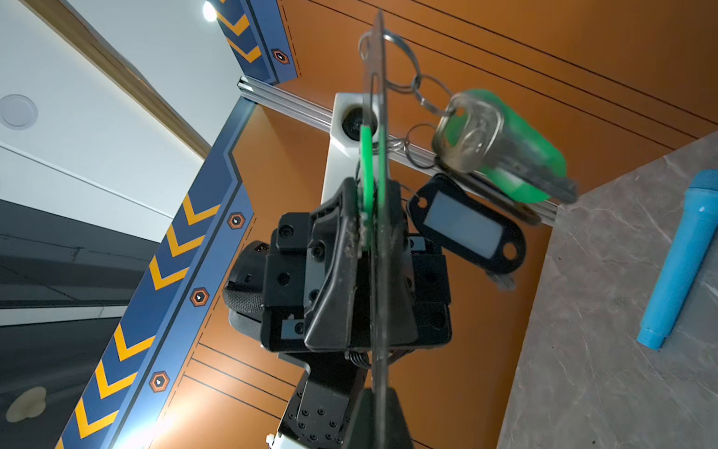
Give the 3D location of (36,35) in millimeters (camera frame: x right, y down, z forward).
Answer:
(-1263, -697, 1305)

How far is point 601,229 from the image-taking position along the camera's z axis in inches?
23.94

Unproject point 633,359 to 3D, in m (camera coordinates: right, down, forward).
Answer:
(0.406, 0.186, 0.438)

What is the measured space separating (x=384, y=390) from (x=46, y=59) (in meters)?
1.961

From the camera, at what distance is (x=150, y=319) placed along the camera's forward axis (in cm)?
79.8

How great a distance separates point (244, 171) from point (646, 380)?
2.993 feet

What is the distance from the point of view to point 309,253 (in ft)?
0.534

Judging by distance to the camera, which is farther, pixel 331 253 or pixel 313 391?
pixel 313 391

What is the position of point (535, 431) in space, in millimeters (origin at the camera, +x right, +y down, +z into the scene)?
(343, 374, 588)

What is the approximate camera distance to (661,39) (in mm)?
369

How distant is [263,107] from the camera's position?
91.7 cm

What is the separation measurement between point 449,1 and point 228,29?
536 mm

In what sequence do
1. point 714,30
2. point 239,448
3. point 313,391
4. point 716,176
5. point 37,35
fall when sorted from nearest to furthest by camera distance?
1. point 313,391
2. point 714,30
3. point 716,176
4. point 239,448
5. point 37,35

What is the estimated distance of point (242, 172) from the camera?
878mm

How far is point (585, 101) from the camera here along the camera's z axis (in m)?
0.495

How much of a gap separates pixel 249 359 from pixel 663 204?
0.883 m

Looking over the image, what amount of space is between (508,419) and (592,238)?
0.420m

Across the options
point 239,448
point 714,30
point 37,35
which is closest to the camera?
point 714,30

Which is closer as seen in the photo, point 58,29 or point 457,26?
point 457,26

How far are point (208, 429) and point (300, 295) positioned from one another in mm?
778

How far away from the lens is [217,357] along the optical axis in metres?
0.782

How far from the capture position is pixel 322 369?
0.833ft

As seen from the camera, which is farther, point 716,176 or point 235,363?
point 235,363
